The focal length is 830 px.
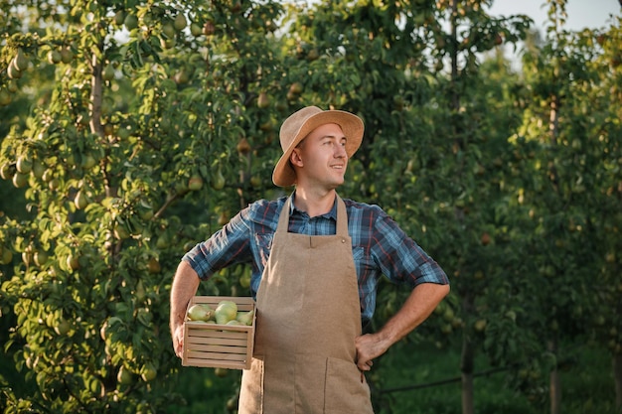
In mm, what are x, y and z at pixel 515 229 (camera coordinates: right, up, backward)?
(1596, -179, -6508)

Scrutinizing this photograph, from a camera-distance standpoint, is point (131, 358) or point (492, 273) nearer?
point (131, 358)

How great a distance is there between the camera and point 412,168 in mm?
5512

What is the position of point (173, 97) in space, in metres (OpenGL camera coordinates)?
(-0.80, 0.64, -4.86)

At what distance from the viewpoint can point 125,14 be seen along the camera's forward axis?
4480 mm

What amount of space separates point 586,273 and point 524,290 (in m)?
0.69

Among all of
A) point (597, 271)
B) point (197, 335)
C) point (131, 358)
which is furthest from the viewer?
point (597, 271)

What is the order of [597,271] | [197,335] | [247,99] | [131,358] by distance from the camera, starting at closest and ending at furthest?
[197,335], [131,358], [247,99], [597,271]

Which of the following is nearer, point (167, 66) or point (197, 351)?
point (197, 351)

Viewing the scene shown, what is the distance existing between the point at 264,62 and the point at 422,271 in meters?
2.77

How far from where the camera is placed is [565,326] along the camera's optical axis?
6.52 metres

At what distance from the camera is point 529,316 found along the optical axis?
19.6ft

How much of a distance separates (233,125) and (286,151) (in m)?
1.78

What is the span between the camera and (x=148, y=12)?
4.37 meters

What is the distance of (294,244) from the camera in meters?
2.92

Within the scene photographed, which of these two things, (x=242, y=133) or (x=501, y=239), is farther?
(x=501, y=239)

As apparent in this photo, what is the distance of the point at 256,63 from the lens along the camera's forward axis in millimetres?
5223

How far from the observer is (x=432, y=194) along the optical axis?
5.71 meters

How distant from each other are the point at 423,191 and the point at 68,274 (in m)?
2.40

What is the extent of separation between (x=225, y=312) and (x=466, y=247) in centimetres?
324

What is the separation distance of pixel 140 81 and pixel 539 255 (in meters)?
3.20

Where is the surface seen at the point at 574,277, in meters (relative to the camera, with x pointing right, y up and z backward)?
(1.98, -0.53, -6.26)

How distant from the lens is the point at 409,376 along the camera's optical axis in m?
9.15
